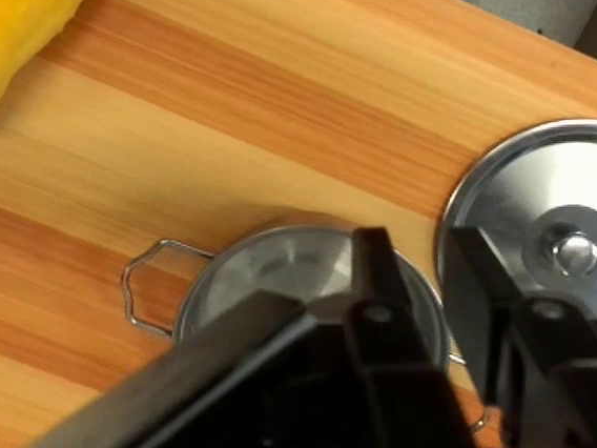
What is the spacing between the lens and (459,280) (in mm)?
155

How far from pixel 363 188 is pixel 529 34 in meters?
0.082

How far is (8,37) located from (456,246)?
0.161m

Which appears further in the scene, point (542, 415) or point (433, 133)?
point (433, 133)

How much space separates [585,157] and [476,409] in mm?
211

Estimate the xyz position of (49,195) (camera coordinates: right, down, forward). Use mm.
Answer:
(-94, -11, 292)

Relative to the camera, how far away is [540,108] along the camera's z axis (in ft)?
0.931

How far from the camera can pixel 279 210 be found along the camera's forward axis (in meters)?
0.295

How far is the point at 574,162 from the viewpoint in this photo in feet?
0.940

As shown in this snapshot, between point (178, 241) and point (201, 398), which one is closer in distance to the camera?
point (201, 398)

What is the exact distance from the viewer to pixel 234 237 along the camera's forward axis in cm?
29.8

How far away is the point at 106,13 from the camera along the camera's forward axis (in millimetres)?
271

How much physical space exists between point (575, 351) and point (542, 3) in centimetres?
79.6

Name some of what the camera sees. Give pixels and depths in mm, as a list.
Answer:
- carrot plush toy (15,1): 237 mm
- wooden counter (255,92): 280 mm

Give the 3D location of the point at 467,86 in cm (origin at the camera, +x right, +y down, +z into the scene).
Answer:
(6.2, -5.0, 28.1)

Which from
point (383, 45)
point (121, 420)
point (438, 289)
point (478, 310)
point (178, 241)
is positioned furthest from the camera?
point (178, 241)

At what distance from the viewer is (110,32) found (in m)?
0.273

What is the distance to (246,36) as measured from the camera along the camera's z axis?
0.274 m
